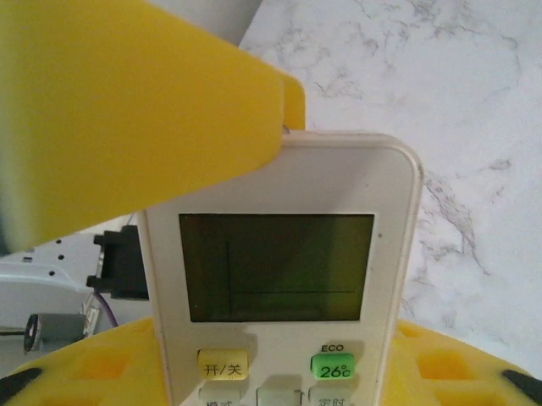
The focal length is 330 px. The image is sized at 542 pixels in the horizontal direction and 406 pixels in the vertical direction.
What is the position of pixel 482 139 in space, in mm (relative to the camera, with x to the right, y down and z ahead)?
(159, -50, 249)

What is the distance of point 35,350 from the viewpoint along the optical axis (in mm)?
456

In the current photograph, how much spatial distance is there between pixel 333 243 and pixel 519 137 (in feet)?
0.790

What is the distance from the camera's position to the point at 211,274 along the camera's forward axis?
0.210 feet

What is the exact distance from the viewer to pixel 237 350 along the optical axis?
0.070 m

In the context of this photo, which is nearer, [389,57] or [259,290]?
[259,290]

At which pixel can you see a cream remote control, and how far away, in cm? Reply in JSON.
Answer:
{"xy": [279, 271], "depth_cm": 6.4}

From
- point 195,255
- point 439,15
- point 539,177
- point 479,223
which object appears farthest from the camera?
point 439,15

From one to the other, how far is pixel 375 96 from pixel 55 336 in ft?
1.759

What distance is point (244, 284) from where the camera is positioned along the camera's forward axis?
0.214 feet

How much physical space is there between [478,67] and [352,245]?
0.907 ft

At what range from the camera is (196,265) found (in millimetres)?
63

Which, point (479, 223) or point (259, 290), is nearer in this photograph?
point (259, 290)

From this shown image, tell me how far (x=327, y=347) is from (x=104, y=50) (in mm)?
66

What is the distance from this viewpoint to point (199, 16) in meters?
0.557

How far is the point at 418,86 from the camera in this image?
298 millimetres

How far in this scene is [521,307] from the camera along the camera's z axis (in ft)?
0.690

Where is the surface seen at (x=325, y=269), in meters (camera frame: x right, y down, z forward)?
(0.011, 0.012, 0.064)
